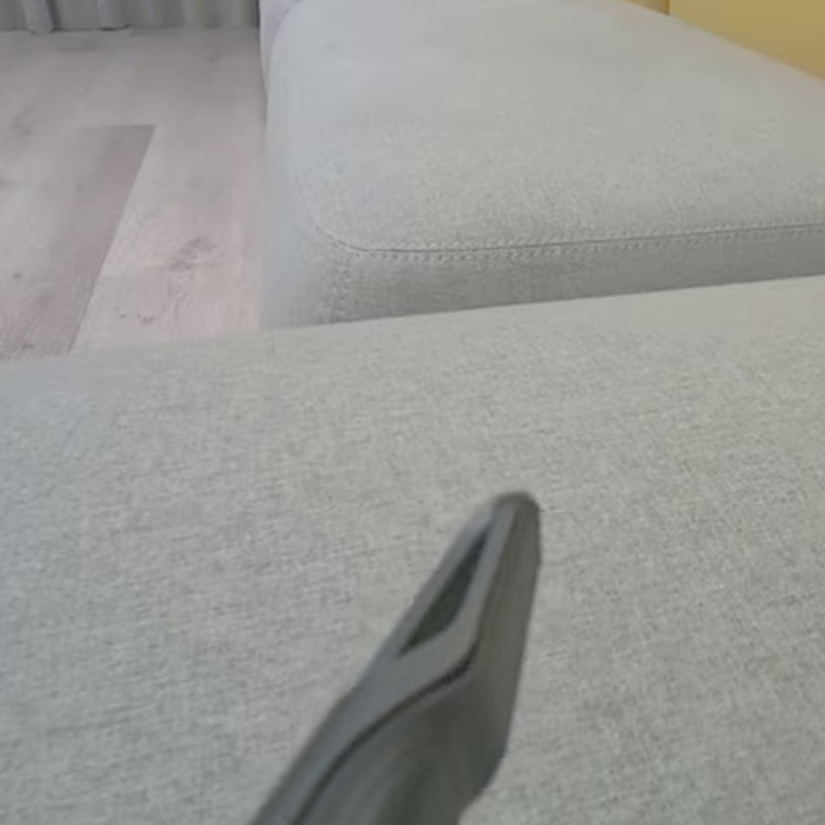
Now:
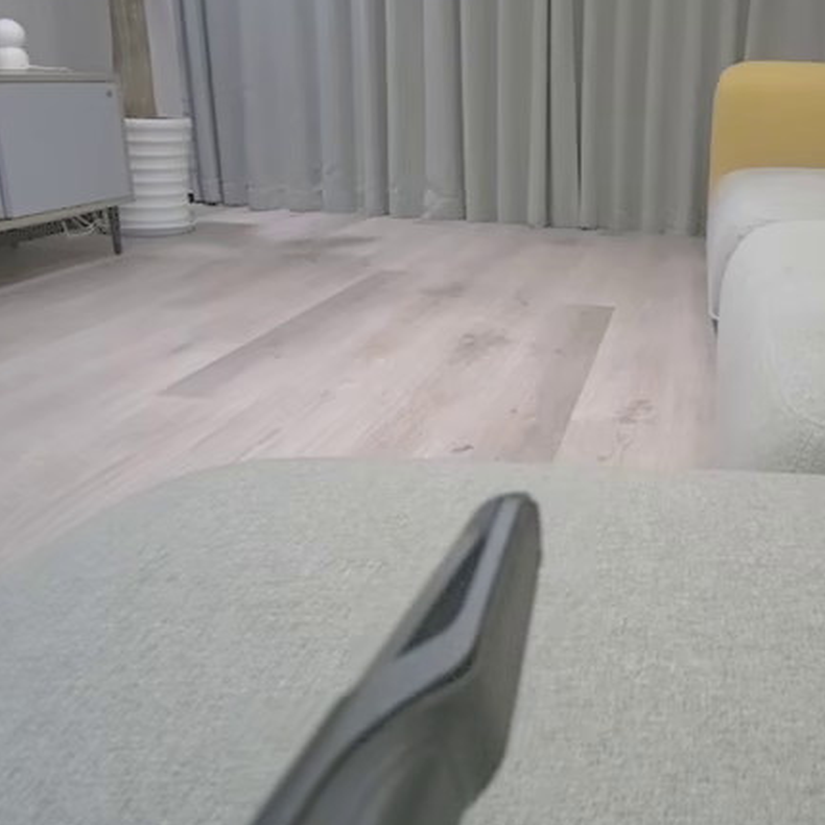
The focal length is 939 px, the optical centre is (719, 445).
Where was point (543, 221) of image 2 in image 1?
[49, 24]
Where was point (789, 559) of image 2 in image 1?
[197, 502]
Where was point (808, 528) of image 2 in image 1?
[254, 431]
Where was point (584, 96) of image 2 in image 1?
out of view
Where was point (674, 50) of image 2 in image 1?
out of view
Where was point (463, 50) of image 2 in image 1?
out of view
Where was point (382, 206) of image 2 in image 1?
out of view
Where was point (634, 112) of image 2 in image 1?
out of view
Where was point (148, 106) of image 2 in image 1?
out of view
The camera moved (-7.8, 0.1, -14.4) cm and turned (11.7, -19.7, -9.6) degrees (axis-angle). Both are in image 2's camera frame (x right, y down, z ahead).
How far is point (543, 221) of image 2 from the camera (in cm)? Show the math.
Same point in image 1: (49, 24)
Lens distortion: too large to triangulate
Depth by eye ≈ 370.0 cm
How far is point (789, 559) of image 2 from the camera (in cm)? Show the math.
Same point in image 1: (197, 502)
Lens distortion: small
With the camera's turn undone = (197, 502) rotated by (-11.7, 19.7, 9.6) degrees = (539, 627)
Shift in x = 539 - 789 = -250 px
Pixels from centre = 539 - 719 = -180 px
Depth = (focal length × move right - pixels from centre × move ahead) / shift = (939 × (-7.8) - (-180) × (-14.4)) / (-250) = (-7324.2 - 2592) / (-250) = -9916.2 / (-250) = 39.7 cm
